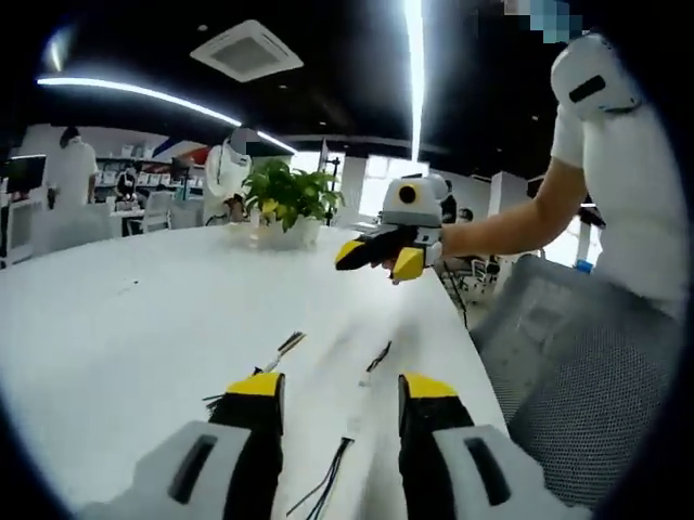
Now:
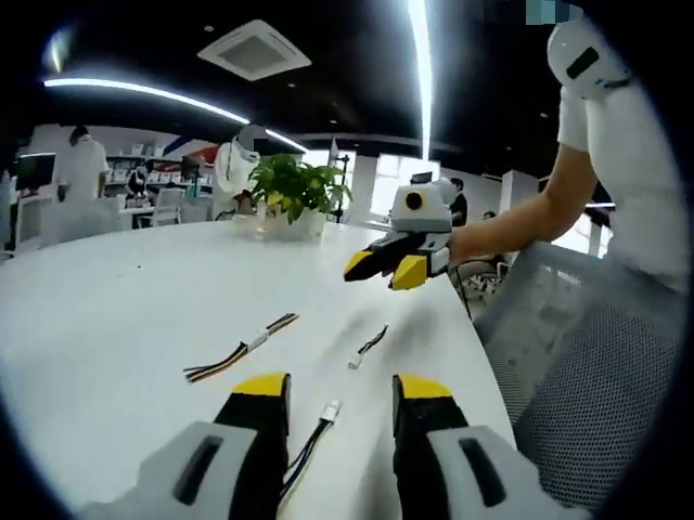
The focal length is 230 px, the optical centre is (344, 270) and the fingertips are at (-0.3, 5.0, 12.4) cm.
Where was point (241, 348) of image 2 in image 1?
[255, 372]
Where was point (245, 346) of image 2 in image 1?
[260, 370]
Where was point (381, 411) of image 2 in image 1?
[386, 415]
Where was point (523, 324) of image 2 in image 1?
[516, 334]
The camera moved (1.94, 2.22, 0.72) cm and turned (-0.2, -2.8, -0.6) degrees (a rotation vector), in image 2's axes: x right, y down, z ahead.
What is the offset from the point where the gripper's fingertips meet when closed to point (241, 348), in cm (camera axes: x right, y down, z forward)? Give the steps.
Match in image 1: (255, 372)
Lens distortion: significant, but it mostly cancels in the depth
With the camera's turn undone = (255, 372) rotated by (0.2, 2.8, 0.6) degrees = (267, 368)
Shift in x = 267 − 241 = 26 px
Pixels from centre = 267 − 344 = -77 px
Depth = (focal length × move right − pixels from centre × move ahead) / shift = (230 × 1.94 − (-77) × 0.72) / 26 = (446.2 − (-55.44)) / 26 = 501.64 / 26 = 19.3 cm
Right of the camera ≈ -9.7 cm
Down from the camera ≈ 7.4 cm
Offset = (right, down, depth) − fingertips = (-9.7, 7.4, 19.3) − (-0.3, 5.0, 12.4) = (-9.4, 2.4, 6.9) cm
Between the fingers? no
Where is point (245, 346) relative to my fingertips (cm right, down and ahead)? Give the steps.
Match in image 1: (260, 370)
Lens distortion: significant, but it mostly cancels in the depth
With the camera's turn undone = (260, 370) rotated by (0.2, 2.8, 0.6) degrees = (272, 367)
Shift in x = 272 − 245 = 27 px
Pixels from centre = 272 − 344 = -72 px
Depth = (focal length × move right − pixels from centre × move ahead) / shift = (230 × 1.94 − (-72) × 0.72) / 27 = (446.2 − (-51.84)) / 27 = 498.04 / 27 = 18.4 cm
Right of the camera ≈ -8.8 cm
Down from the camera ≈ 6.8 cm
Offset = (right, down, depth) − fingertips = (-8.8, 6.8, 18.4) − (-0.3, 5.0, 12.4) = (-8.5, 1.8, 6.0) cm
Between the fingers? no
